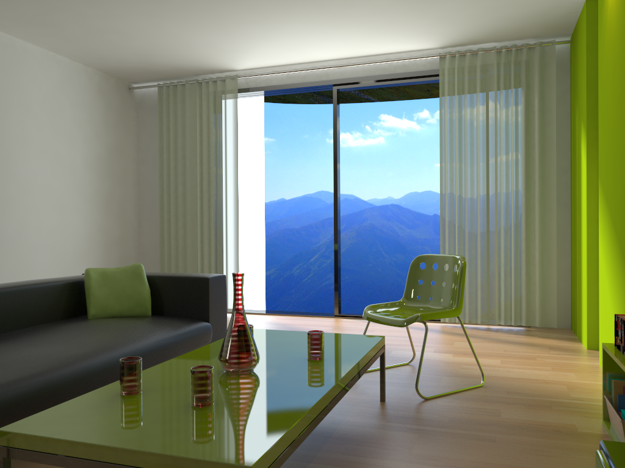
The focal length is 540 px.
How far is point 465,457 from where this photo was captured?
2.16 m

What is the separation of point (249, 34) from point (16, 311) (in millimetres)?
2993

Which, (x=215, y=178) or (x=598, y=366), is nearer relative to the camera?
(x=598, y=366)

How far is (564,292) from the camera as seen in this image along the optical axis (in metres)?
4.94

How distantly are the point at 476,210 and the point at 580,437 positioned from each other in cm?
295

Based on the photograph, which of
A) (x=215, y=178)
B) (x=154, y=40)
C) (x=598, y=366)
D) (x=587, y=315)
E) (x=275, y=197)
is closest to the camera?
(x=598, y=366)

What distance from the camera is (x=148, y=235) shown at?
250 inches

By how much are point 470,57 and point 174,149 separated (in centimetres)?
329

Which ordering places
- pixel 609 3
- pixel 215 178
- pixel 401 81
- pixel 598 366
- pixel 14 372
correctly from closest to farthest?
pixel 14 372 < pixel 609 3 < pixel 598 366 < pixel 401 81 < pixel 215 178

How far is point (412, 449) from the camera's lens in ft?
7.39

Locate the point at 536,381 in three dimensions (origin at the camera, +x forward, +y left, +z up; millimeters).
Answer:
(3245, -1341, -884)

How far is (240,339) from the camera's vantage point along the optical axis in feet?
7.01

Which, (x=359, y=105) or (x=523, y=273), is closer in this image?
(x=523, y=273)

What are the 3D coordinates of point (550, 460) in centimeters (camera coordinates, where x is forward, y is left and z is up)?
(213, -94, -89)

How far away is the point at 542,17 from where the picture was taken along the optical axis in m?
4.41

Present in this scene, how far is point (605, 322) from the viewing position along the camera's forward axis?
339 centimetres

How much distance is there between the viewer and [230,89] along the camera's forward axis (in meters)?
5.85

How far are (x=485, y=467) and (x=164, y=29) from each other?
413 centimetres

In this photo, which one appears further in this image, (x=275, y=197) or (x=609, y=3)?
(x=275, y=197)

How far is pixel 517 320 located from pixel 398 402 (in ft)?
8.32

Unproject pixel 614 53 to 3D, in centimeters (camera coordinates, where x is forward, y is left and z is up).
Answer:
(310, -173, 104)

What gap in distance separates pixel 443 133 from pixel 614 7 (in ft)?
7.06

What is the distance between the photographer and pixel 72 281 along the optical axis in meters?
3.40
